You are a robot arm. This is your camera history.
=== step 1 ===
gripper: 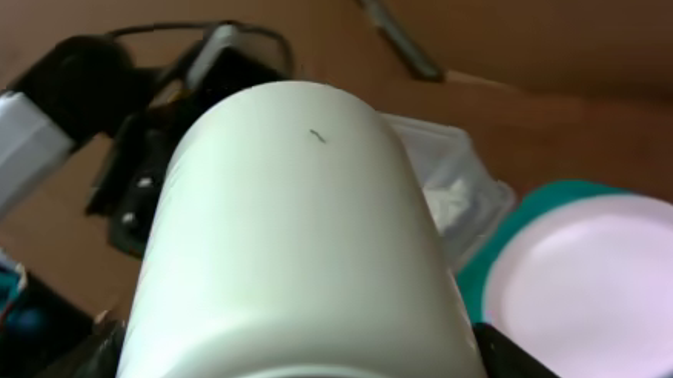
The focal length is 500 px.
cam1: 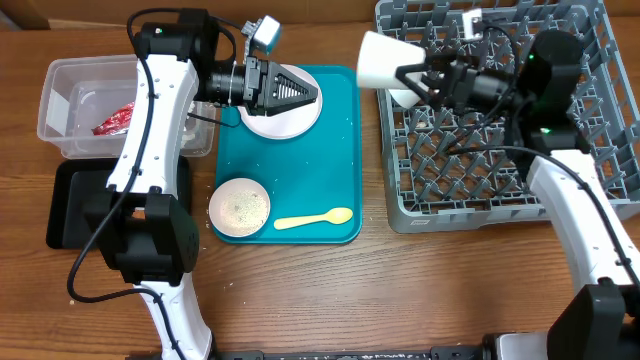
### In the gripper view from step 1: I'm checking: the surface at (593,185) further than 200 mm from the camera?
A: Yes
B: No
A

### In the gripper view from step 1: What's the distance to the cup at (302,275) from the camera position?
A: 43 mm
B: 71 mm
B

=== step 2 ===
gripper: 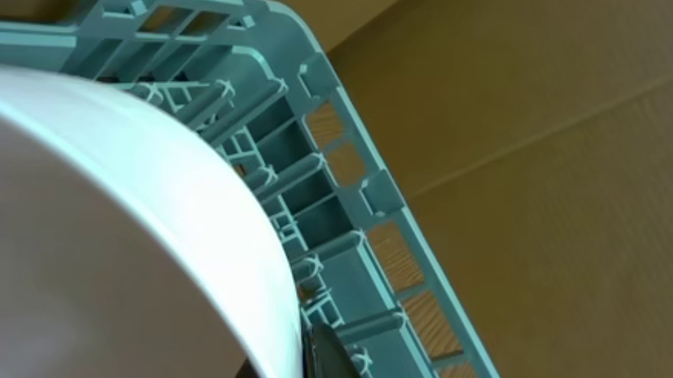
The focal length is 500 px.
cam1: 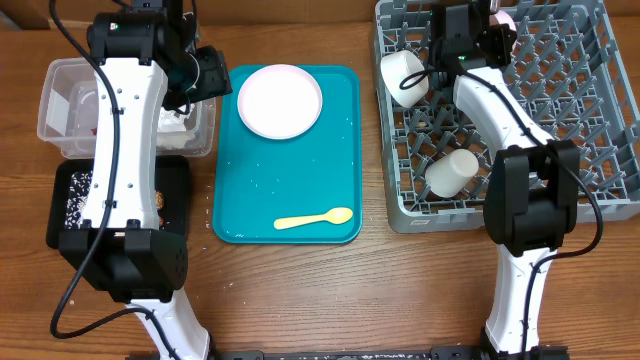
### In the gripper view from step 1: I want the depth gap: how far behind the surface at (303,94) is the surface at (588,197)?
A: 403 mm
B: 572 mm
A

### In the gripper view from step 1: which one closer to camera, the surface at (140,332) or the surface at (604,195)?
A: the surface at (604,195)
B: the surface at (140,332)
B

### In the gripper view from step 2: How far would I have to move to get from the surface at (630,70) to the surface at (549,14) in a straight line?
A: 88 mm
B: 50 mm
A

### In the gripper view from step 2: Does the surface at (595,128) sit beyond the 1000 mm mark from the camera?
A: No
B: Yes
A

